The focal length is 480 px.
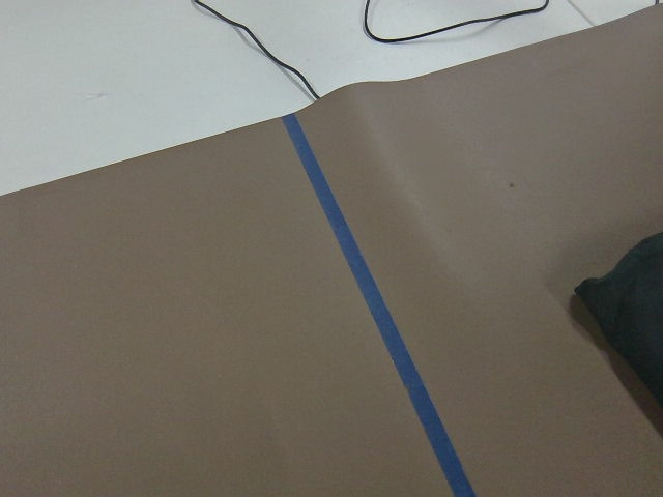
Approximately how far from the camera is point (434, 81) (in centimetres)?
37.1

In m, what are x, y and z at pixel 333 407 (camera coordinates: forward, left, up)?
(0.256, -0.001, -0.083)

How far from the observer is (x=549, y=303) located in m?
0.284

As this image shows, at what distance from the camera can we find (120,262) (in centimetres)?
29.8

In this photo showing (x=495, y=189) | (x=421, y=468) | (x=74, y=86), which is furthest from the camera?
(x=74, y=86)

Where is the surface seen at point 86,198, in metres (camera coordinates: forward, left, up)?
(0.321, 0.164, 0.035)

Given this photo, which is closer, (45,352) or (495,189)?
(45,352)

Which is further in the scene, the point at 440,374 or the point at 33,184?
the point at 33,184

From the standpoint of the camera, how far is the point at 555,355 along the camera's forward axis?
269 mm

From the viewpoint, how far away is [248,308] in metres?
0.284

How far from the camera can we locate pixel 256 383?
0.862 ft

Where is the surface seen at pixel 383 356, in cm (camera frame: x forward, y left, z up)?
(27.0, -2.9, -5.9)

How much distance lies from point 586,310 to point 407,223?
0.117m

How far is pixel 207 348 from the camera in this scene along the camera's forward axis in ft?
0.893

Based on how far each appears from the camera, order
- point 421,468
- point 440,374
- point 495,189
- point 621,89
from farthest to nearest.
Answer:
point 621,89, point 495,189, point 440,374, point 421,468

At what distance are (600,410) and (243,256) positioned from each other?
0.218m

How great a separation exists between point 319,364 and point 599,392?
0.152m

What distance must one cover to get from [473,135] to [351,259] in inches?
5.29

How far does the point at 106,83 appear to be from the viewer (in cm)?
51.7

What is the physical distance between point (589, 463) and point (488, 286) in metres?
0.105

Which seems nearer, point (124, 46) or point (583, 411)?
point (583, 411)

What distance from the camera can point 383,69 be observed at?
1.740ft

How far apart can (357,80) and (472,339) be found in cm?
34.7
